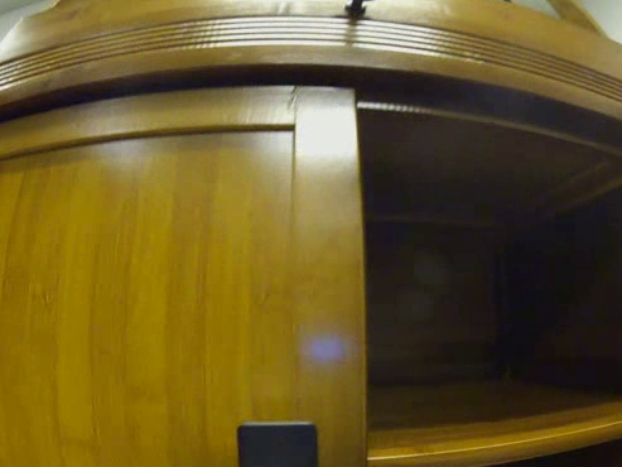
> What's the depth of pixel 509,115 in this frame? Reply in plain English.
Around 9.1 inches.
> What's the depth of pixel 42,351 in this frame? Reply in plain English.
Around 6.5 inches.
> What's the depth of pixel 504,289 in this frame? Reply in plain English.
Around 20.9 inches.
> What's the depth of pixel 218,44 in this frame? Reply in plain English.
Around 8.4 inches.
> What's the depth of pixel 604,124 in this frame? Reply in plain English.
Around 9.1 inches.
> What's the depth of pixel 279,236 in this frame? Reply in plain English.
Around 7.5 inches.
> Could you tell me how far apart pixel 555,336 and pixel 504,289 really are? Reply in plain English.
approx 5.4 inches
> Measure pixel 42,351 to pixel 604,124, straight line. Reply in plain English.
Roughly 15.4 inches.
